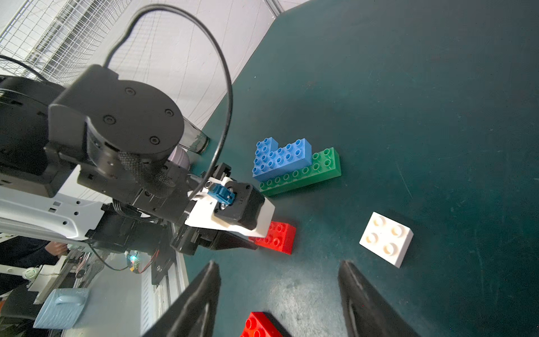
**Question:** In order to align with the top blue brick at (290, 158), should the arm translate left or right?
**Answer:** right

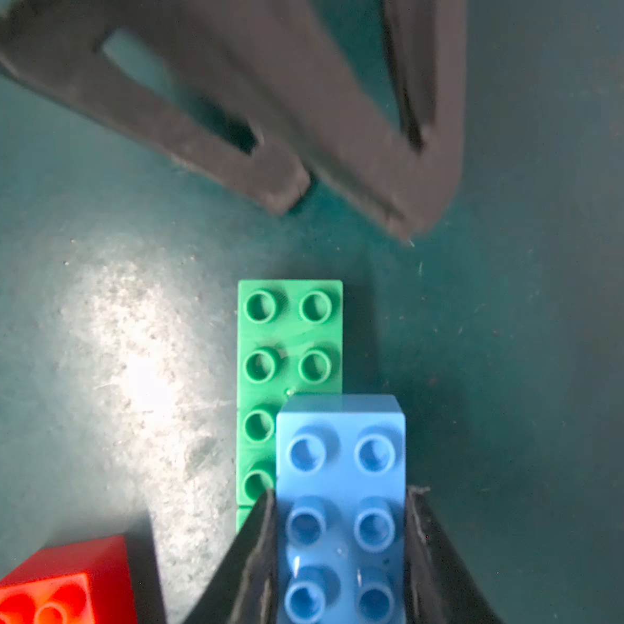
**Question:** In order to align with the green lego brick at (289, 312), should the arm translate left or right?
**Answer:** left

